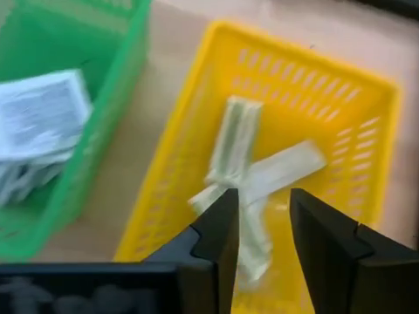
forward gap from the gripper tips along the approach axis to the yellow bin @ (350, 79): 3 inches.
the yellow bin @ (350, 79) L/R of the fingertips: Right.
